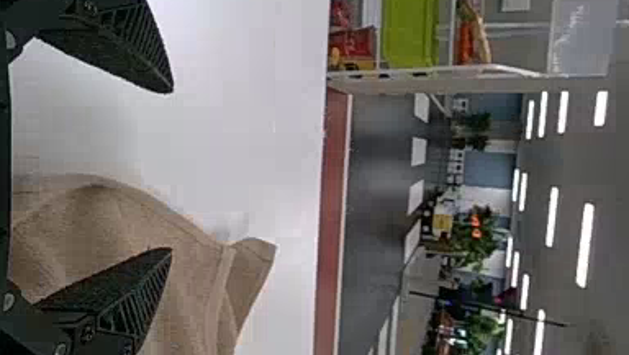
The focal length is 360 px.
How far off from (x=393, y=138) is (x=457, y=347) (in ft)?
27.34

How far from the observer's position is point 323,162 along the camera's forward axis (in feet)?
8.99

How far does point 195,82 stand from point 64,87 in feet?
0.36

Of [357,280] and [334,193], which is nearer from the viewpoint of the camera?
[334,193]

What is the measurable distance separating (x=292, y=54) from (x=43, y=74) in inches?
11.73

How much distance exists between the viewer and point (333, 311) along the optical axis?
319.9cm

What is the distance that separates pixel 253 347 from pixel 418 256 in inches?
313.32

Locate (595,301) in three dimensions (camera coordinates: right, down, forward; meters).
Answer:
(3.767, 1.670, 4.814)

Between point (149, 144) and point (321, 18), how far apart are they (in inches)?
13.86

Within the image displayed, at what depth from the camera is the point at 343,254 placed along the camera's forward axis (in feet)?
11.02

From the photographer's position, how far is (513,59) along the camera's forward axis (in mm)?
1817

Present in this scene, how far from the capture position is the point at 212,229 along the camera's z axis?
1.130 ft

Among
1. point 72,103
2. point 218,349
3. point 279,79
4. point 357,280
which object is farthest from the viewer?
point 357,280

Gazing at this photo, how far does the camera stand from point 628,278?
4.00 meters

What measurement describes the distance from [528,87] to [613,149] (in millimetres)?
3527

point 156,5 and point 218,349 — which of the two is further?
point 218,349

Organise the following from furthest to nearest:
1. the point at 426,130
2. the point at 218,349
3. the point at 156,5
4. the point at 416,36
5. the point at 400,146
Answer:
the point at 426,130
the point at 400,146
the point at 416,36
the point at 218,349
the point at 156,5

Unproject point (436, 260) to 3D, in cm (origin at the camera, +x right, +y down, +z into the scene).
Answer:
(319.3, 218.6, 937.0)

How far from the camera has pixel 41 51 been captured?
19.6 cm

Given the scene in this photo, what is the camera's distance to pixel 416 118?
6.74m

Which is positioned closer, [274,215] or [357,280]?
[274,215]

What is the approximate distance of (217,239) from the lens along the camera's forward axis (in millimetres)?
353

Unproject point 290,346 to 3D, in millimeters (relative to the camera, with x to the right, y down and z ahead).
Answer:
(-35, 248, 524)
